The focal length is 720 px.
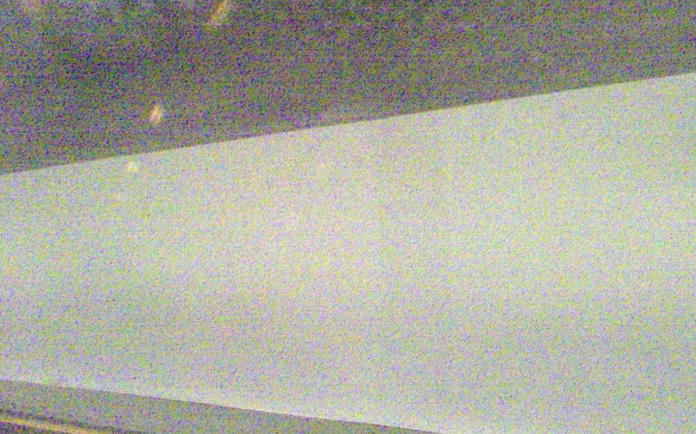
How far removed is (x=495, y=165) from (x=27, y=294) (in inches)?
314

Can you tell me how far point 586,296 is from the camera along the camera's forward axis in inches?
240

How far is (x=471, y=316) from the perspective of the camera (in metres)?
6.78

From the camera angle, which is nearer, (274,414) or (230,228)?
(274,414)

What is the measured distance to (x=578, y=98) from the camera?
605cm

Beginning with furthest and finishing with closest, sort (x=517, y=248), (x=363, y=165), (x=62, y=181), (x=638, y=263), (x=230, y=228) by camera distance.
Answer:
1. (x=62, y=181)
2. (x=230, y=228)
3. (x=363, y=165)
4. (x=517, y=248)
5. (x=638, y=263)

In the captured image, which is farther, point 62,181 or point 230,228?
point 62,181

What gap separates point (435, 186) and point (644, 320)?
233 centimetres

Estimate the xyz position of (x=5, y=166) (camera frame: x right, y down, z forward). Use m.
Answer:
(-5.03, -0.69, 11.35)

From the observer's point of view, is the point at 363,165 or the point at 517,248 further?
the point at 363,165

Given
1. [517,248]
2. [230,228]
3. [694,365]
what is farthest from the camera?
[230,228]

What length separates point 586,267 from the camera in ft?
20.1

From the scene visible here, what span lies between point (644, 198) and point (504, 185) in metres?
1.28

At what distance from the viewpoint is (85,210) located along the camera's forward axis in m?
10.4

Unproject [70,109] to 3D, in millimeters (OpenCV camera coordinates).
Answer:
(-3588, -1330, 9982)

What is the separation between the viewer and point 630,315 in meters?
5.84

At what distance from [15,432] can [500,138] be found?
5.64 meters

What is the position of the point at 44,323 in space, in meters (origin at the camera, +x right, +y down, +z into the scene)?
(-4.42, 1.53, 11.04)

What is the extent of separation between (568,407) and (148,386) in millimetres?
5527

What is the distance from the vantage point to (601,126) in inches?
235

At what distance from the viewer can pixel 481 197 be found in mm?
6759

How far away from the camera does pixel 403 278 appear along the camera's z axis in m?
7.33

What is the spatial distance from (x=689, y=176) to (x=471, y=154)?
6.43 feet
